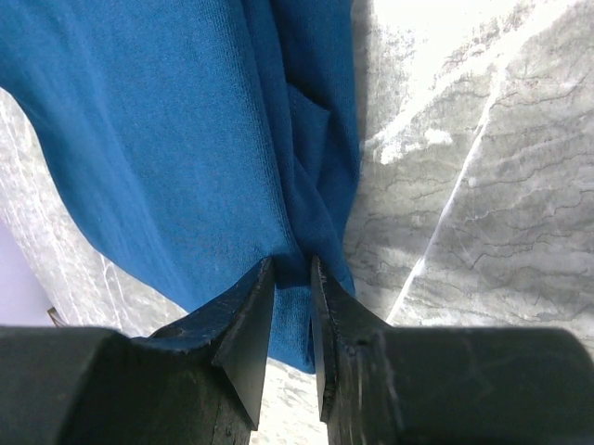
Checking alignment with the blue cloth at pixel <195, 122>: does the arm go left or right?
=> left
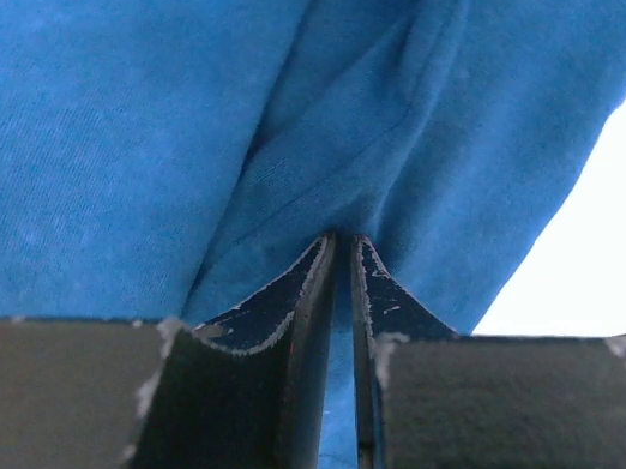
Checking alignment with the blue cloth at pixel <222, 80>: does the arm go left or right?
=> left
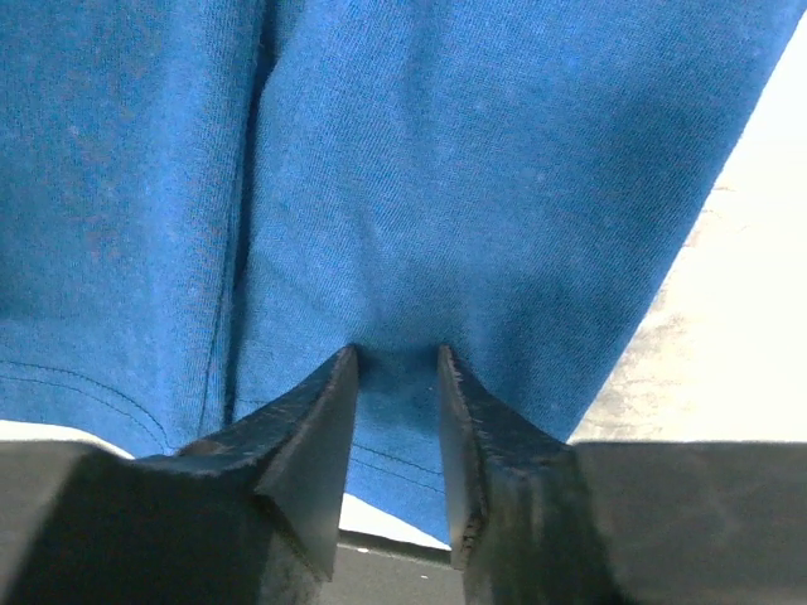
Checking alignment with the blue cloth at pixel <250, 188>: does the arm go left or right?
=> left
